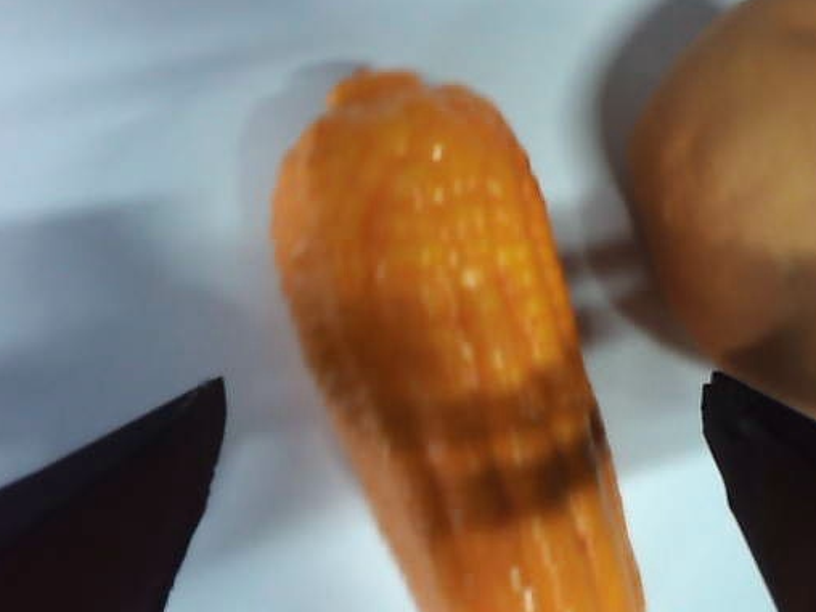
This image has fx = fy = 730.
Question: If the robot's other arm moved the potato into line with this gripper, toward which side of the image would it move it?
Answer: left

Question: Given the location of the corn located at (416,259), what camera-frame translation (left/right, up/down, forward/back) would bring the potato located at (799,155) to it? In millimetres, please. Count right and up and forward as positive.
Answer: -63, -17, -14

